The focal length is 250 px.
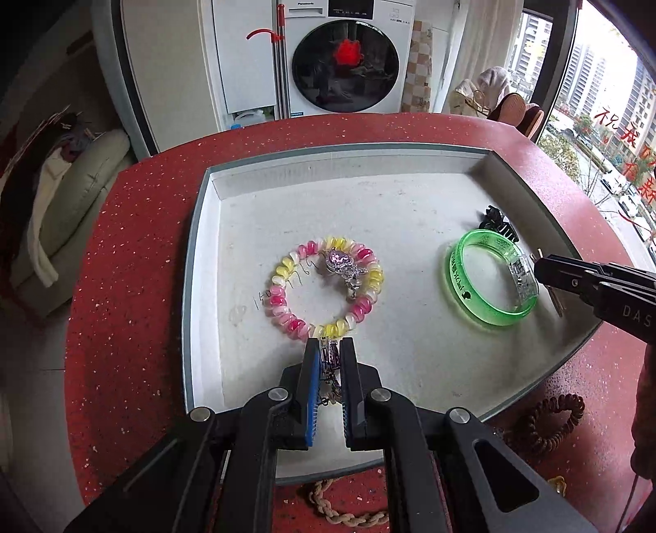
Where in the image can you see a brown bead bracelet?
(545, 422)

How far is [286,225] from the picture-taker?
0.599 ft

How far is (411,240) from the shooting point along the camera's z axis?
177mm

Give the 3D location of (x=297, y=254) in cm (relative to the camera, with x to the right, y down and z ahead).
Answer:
(-2.1, -1.6, 16.1)

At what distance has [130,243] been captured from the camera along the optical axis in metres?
0.181

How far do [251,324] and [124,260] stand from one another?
150 millimetres

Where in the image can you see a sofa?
(74, 205)

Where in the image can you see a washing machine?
(345, 62)

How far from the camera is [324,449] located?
107 mm

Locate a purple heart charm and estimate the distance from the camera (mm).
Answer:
(340, 263), 154 mm

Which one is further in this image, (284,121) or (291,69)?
(291,69)

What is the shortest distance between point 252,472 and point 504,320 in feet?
0.524

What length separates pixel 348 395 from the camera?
3.02 inches

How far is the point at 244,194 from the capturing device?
20.1 cm

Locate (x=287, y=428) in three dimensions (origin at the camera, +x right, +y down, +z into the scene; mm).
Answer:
(-13, 43, 64)

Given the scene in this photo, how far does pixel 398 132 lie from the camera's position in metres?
0.285

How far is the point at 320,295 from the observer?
0.151m

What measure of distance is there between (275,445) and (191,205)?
217 millimetres

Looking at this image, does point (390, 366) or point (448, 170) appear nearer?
point (390, 366)

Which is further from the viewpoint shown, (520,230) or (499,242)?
(520,230)

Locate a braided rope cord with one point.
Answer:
(340, 517)

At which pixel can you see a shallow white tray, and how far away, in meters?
(197, 287), 0.128 meters

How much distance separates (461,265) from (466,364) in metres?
0.063
